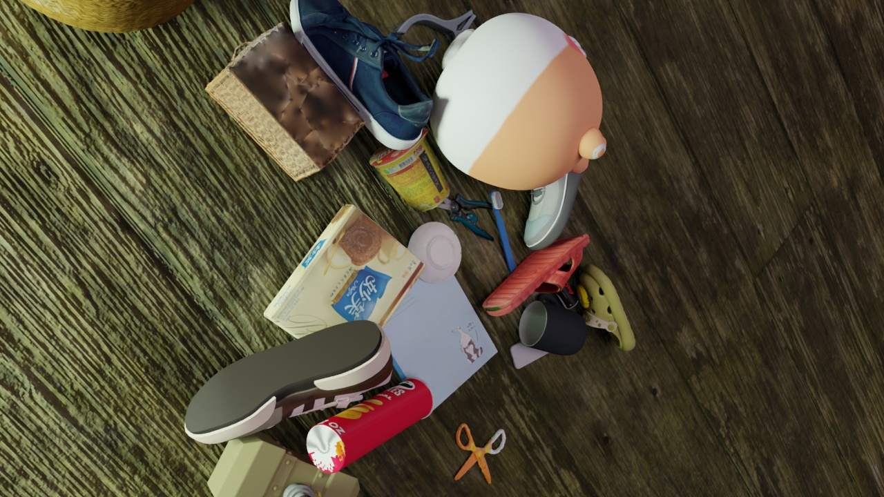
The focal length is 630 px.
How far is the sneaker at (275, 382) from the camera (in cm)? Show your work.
Edges: (185, 417), (390, 349)
Physical span across the line of sight ≈ 30.2 cm
Span in pixels = √((390 − 185)² + (417 − 349)²) = 216 px
Depth = focal length × physical span ÷ span in pixels = 630 × 30.2 ÷ 216 = 88.1 cm
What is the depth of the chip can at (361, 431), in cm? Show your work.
Edges: (310, 458), (427, 385)
Physical span across the line of sight ≈ 20.1 cm
Span in pixels = √((427 − 310)² + (458 − 385)²) = 138 px
Depth = focal length × physical span ÷ span in pixels = 630 × 20.1 ÷ 138 = 91.8 cm
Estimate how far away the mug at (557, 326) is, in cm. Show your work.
Edges: (520, 318), (586, 336)
Physical span across the line of sight ≈ 12.5 cm
Span in pixels = √((586 − 520)² + (336 − 318)²) = 68 px
Depth = focal length × physical span ÷ span in pixels = 630 × 12.5 ÷ 68 = 115.8 cm
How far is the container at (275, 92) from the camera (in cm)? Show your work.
Edges: (236, 48), (338, 154)
Physical span across the line of sight ≈ 20.8 cm
Span in pixels = √((338 − 236)² + (154 − 48)²) = 147 px
Depth = focal length × physical span ÷ span in pixels = 630 × 20.8 ÷ 147 = 89.1 cm
